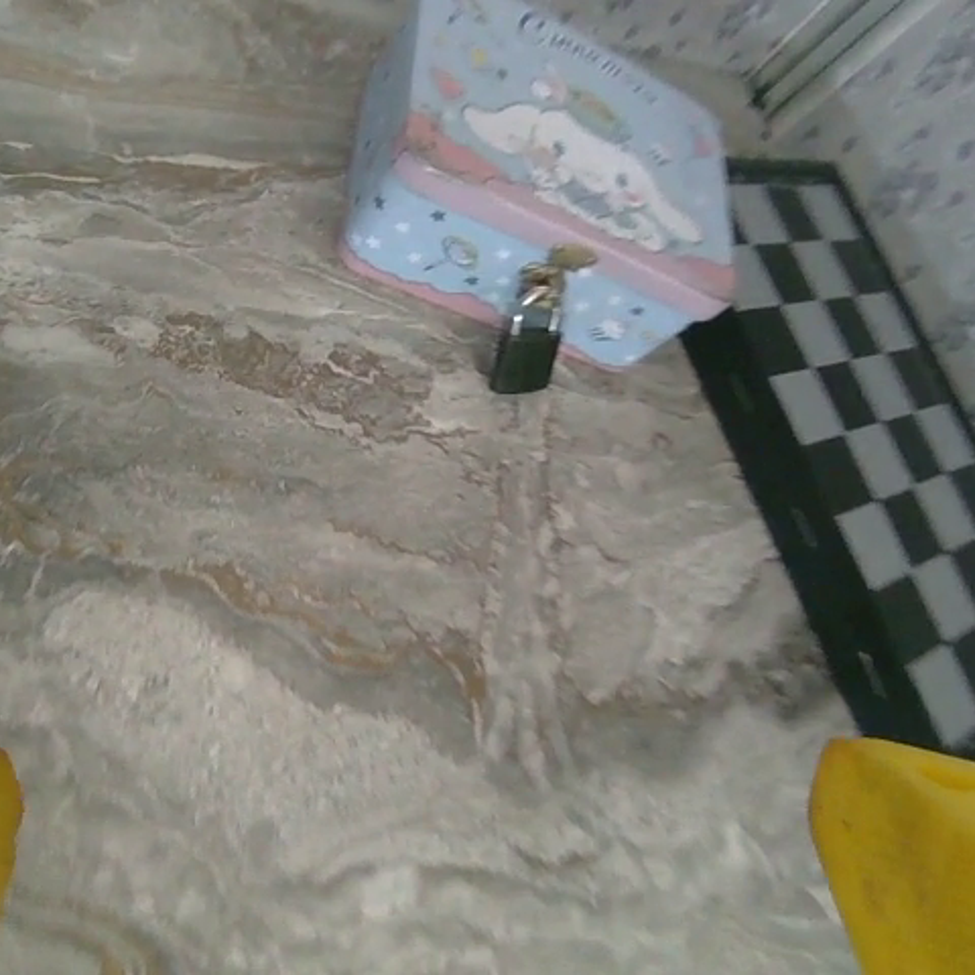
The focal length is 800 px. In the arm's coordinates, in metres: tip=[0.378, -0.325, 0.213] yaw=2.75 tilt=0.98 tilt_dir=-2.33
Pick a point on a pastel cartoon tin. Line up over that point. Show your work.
Pastel cartoon tin: pixel (514, 141)
Going straight down, the gripper lands at: (122, 834)
Error right in the picture ≈ 0.106 m
Error up in the picture ≈ 0.265 m
Picture right, in the arm's axes = (cos(yaw), sin(yaw)) = (cos(2.75), sin(2.75)) = (-0.924, 0.382)
Picture up, in the arm's axes = (-sin(yaw), cos(yaw)) = (-0.382, -0.924)
Move = error right × picture right + error up × picture up = 0.106 × (-0.924, 0.382) + 0.265 × (-0.382, -0.924) = (-0.199, -0.204) m
New position = tip + move = (0.378, -0.325) + (-0.199, -0.204) = (0.179, -0.529) m
Distance to move = √((-0.199)² + (-0.204)²) = 0.285 m
Already lined up (within 0.02 m)? 0.285 ≥ 0.02, so no
